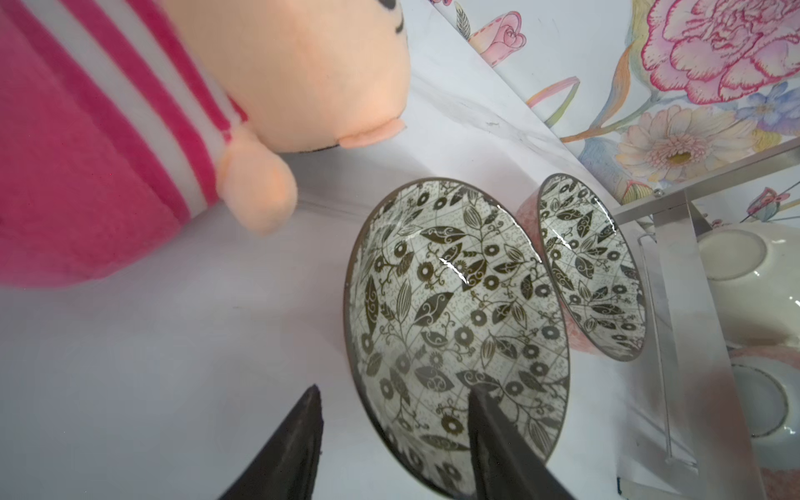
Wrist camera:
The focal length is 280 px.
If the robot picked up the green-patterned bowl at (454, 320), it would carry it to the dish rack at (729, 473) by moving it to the right in the frame.
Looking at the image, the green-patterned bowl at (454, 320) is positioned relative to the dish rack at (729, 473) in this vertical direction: up.
